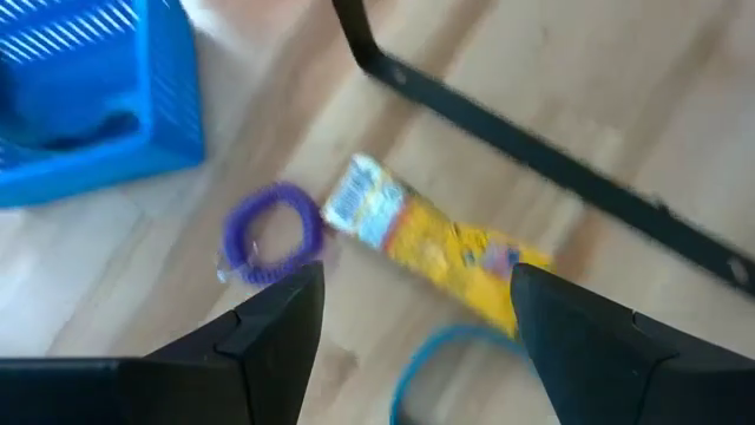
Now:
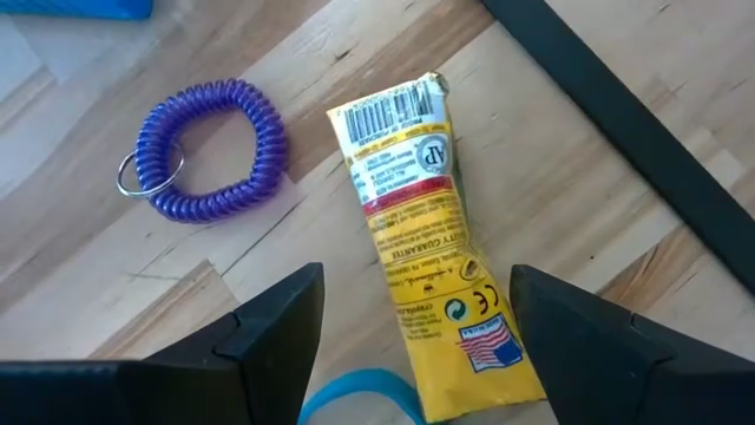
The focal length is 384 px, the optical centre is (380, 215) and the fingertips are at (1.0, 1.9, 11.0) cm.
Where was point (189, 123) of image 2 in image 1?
[251, 219]
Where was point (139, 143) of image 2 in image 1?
[222, 241]
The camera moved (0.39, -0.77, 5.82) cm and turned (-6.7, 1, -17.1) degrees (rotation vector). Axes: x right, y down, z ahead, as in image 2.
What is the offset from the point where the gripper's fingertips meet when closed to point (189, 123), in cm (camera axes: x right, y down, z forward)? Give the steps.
Match in image 1: (251, 219)
Lens distortion: small
Corrected for the turn = (251, 219) rotated by (6.7, -1, 17.1) degrees = (253, 135)
Disparity in x = 253 - 189 = 64 px
Pixels from centre = 253 - 380 = -127 px
Depth = (focal length × move right - pixels from centre × move ahead) / disparity = (384 × 0.39 - (-127) × 5.82) / 64 = (149.76 - (-739.14)) / 64 = 888.9 / 64 = 13.9 cm
Right of the camera = (x - centre x) × depth / focal length = (189 - 380) × 13.9 / 384 = -6.9 cm
Down from the camera = (y - centre y) × depth / focal length = (123 - 215) × 13.9 / 384 = -3.3 cm
Offset = (right, down, depth) - fingertips = (-6.9, -3.3, 13.9) - (1.0, 1.9, 11.0) = (-7.9, -5.2, 2.9) cm
Between the fingers? no
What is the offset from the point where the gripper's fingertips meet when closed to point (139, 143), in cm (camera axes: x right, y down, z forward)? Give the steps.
Match in image 1: (222, 241)
Lens distortion: small
Corrected for the turn = (222, 241) rotated by (6.7, -1, 17.1) degrees = (219, 147)
Disparity in x = 219 - 139 = 80 px
Pixels from centre = 219 - 380 = -161 px
Depth = (focal length × move right - pixels from centre × move ahead) / disparity = (384 × 0.39 - (-161) × 5.82) / 80 = (149.76 - (-937.02)) / 80 = 1086.78 / 80 = 13.6 cm
Right of the camera = (x - centre x) × depth / focal length = (139 - 380) × 13.6 / 384 = -8.5 cm
Down from the camera = (y - centre y) × depth / focal length = (143 - 215) × 13.6 / 384 = -2.5 cm
Offset = (right, down, depth) - fingertips = (-8.5, -2.5, 13.6) - (1.0, 1.9, 11.0) = (-9.5, -4.4, 2.6) cm
Between the fingers? no
